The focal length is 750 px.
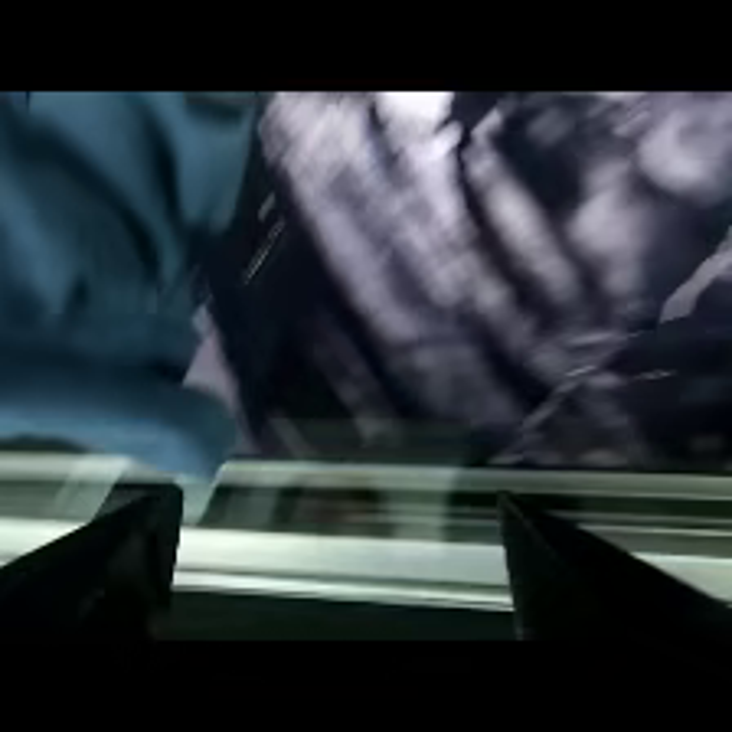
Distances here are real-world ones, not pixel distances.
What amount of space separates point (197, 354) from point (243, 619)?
15.8cm

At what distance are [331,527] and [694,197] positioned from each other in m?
0.210

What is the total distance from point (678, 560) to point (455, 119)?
205mm

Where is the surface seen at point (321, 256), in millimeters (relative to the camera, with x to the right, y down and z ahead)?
(1, -60, 302)

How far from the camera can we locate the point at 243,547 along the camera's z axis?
0.385 metres

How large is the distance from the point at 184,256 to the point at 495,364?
136 millimetres

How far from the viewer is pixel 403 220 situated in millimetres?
290

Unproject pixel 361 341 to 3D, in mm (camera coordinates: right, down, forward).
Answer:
(18, -28, 318)

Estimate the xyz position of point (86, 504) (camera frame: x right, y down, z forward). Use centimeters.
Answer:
(-12.2, 5.2, 39.3)

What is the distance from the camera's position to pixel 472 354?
312 millimetres

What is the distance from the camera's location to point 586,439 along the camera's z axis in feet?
1.054

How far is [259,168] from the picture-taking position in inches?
11.37

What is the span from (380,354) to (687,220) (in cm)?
12.5

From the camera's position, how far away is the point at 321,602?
387 mm

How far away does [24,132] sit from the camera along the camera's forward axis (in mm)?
278

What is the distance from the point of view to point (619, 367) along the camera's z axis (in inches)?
11.93

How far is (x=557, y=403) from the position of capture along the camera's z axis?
31.6cm

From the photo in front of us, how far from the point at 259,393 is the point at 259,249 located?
68mm
